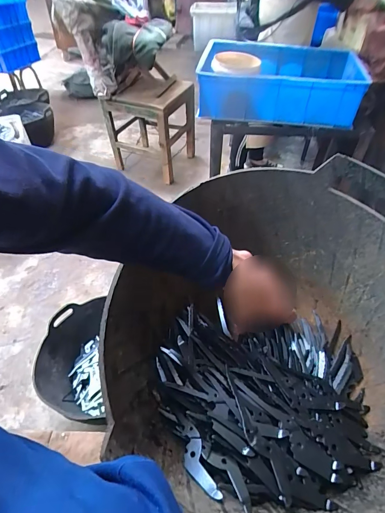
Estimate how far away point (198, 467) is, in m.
0.33
